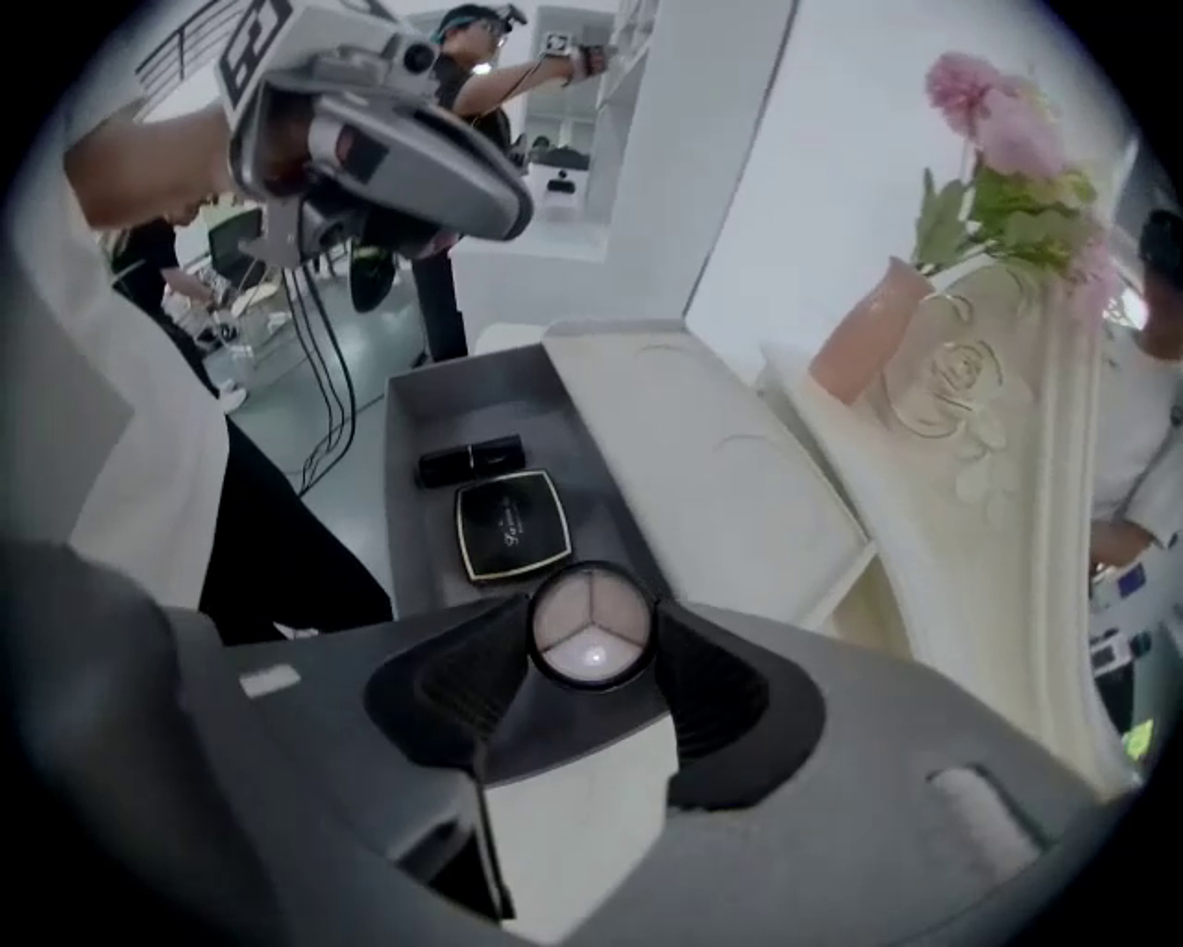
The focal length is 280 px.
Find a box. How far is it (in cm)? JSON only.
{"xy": [483, 398], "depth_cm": 22.2}
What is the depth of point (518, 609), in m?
0.088
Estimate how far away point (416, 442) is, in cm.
20.1
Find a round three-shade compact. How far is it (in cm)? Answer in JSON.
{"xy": [592, 631], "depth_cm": 9.1}
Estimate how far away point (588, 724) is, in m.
0.122
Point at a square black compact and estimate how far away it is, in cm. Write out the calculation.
Pixel: (512, 522)
Opposite edges: (459, 542), (564, 514)
Size in the image = sqrt((564 - 459)^2 + (542 - 514)^2) = 109 px
Real size ≈ 6.6 cm
Distance = focal length * real size / size in the image = 280 * 6.6 / 109 = 17.0 cm
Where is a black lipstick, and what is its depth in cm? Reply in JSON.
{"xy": [470, 457], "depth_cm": 18.5}
